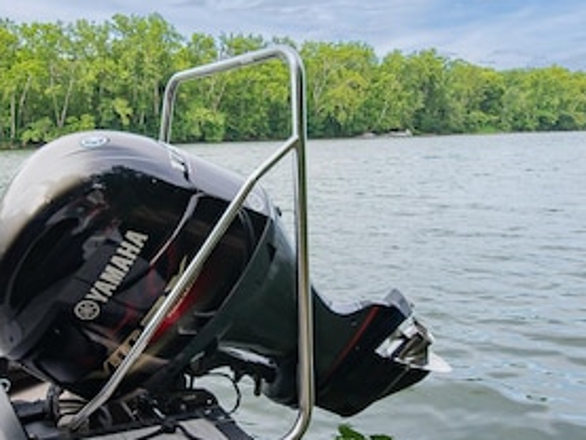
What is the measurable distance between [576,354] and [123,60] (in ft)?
112

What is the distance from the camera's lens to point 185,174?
1836 millimetres

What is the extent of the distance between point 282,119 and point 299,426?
3743cm

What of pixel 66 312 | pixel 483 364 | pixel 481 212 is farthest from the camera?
pixel 481 212

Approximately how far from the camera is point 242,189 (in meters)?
1.76

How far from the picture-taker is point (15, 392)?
228cm

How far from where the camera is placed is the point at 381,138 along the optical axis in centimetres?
4561

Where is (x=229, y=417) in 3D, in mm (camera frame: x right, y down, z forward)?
(-154, 474, 1733)

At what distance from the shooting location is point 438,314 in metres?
4.70

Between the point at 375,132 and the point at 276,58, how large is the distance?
4710cm

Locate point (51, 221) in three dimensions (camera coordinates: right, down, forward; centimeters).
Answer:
(-57, 0, 167)

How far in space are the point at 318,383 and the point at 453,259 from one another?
4.57m

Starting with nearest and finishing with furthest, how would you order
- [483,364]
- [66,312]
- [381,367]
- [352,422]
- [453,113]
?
[66,312]
[381,367]
[352,422]
[483,364]
[453,113]

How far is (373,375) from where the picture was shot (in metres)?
2.18

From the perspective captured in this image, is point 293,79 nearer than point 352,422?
Yes

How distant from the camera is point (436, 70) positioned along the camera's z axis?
174 feet

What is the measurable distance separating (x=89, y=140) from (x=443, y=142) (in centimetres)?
3667

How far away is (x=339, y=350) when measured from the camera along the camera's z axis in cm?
212

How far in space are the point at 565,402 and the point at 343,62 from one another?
4407 cm

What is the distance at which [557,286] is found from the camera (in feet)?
17.5

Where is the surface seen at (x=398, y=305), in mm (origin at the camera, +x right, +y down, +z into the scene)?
(315, 256, 2180)

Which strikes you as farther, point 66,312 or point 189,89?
point 189,89
